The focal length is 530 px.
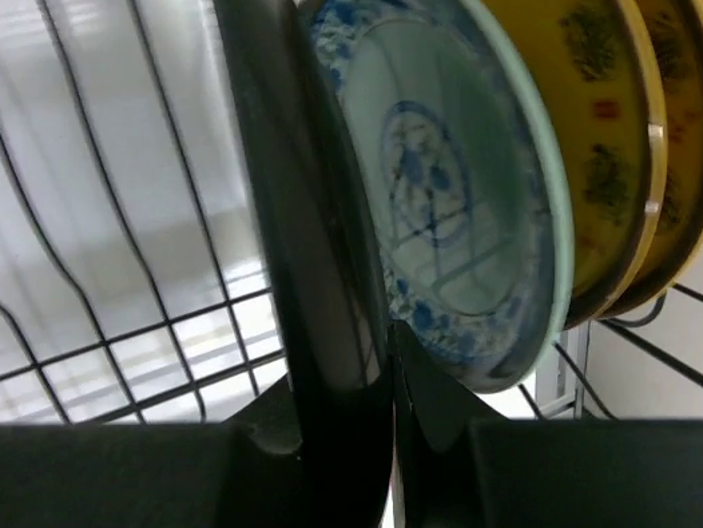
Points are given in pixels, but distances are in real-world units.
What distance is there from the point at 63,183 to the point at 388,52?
0.133m

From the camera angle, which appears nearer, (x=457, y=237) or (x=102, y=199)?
(x=457, y=237)

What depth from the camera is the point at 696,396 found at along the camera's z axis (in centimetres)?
34.3

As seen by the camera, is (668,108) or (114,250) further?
(114,250)

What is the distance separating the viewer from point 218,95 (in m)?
0.211

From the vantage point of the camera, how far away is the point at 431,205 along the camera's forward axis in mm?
183

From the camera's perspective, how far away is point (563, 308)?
127mm

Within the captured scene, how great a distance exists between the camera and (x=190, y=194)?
22.4cm

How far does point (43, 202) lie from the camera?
0.206 metres

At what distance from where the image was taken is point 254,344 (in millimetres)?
266

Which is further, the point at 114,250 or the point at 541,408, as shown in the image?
the point at 541,408

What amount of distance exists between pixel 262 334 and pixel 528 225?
166 millimetres

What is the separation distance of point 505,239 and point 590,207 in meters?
0.029

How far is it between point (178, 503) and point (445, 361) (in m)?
0.167

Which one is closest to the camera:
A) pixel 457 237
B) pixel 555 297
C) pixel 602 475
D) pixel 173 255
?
pixel 602 475

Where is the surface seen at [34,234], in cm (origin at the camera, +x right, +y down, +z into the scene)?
(-12.4, -1.2, 21.0)

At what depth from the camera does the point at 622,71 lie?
128mm

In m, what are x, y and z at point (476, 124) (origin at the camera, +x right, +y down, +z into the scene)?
(0.035, -0.039, 0.144)

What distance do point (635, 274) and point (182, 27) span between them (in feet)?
0.591

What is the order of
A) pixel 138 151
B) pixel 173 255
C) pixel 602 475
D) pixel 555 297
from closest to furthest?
pixel 602 475
pixel 555 297
pixel 138 151
pixel 173 255

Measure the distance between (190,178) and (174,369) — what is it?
0.097 metres

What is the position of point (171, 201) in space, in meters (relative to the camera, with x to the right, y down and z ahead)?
(-0.075, -0.026, 0.223)

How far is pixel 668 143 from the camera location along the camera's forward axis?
0.138 metres
